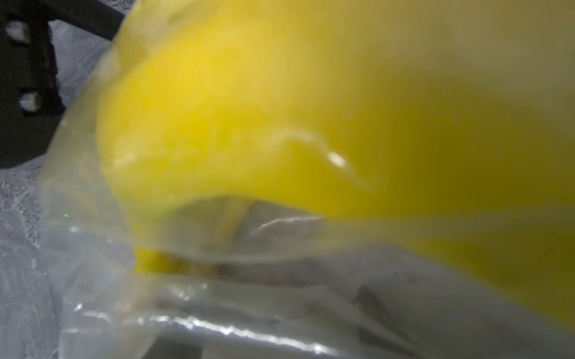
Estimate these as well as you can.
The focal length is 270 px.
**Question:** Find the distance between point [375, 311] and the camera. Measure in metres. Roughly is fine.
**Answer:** 0.08 m.

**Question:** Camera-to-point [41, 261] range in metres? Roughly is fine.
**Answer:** 0.17 m.

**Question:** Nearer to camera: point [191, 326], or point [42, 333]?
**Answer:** Point [191, 326].

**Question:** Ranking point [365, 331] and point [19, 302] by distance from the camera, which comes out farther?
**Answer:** Point [19, 302].

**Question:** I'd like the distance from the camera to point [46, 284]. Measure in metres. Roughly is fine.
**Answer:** 0.16 m.

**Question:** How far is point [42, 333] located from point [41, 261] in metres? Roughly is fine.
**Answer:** 0.04 m.

